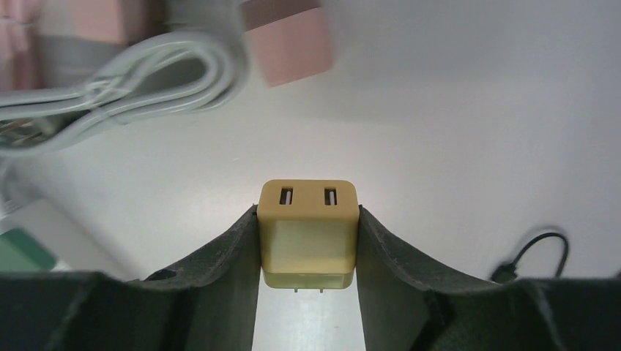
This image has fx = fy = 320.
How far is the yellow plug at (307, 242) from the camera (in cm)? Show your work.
Real size ≈ 4.6 cm
Opposite edges: (307, 288), (308, 180)
Size in the image = √((308 - 307)² + (288 - 180)²) = 108 px
Depth = focal length × real size / size in the image = 320 × 4.6 / 108 = 13.6 cm
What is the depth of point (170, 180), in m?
0.240
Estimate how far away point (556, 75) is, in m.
0.183
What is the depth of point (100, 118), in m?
0.194
